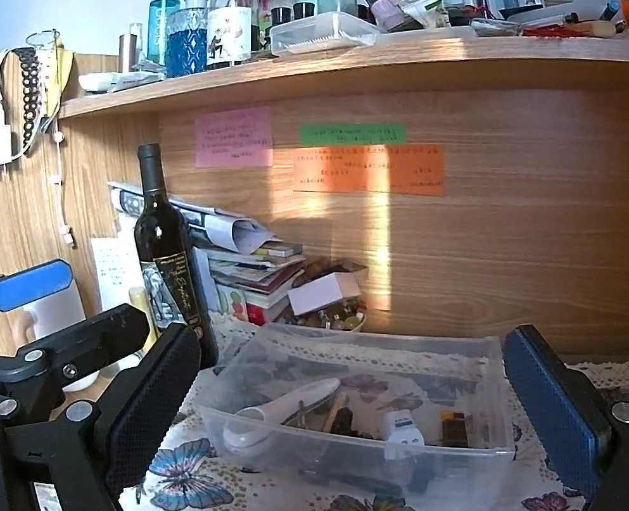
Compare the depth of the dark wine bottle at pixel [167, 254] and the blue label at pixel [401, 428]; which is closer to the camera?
blue label

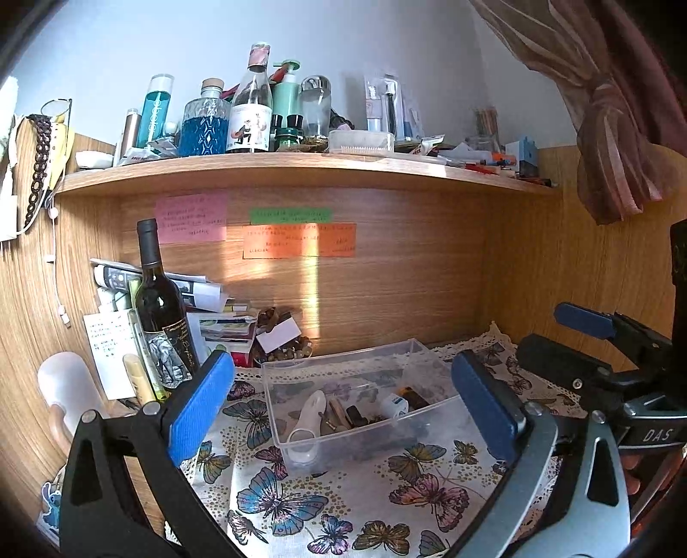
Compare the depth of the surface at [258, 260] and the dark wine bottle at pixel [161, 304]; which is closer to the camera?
dark wine bottle at pixel [161, 304]

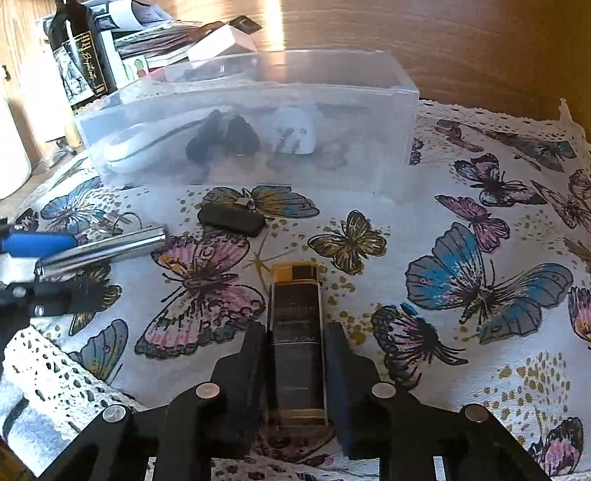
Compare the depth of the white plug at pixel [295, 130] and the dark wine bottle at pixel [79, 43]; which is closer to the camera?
white plug

